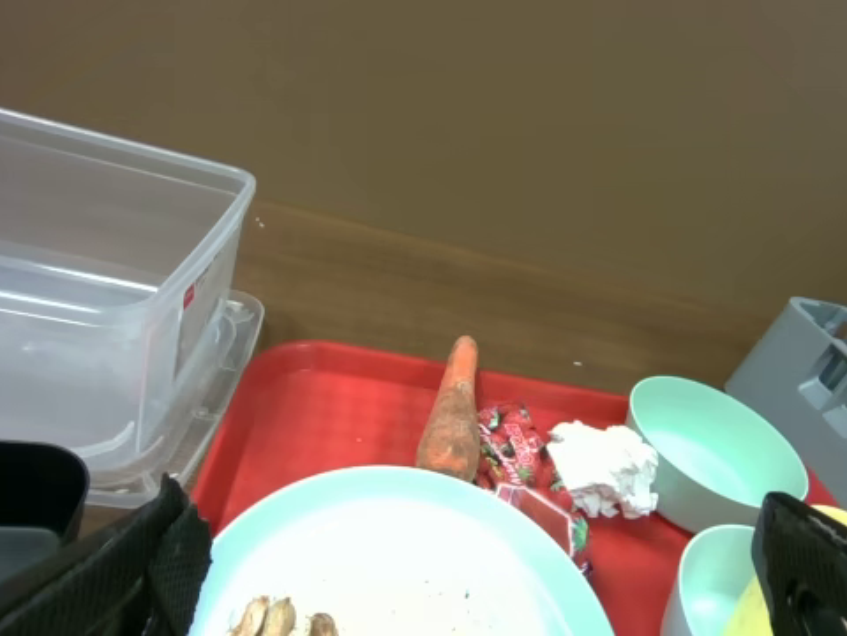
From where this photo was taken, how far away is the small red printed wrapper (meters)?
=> 0.34
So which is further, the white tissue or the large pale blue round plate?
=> white tissue
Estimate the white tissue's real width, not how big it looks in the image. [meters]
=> 0.06
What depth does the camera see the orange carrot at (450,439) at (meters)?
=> 0.32
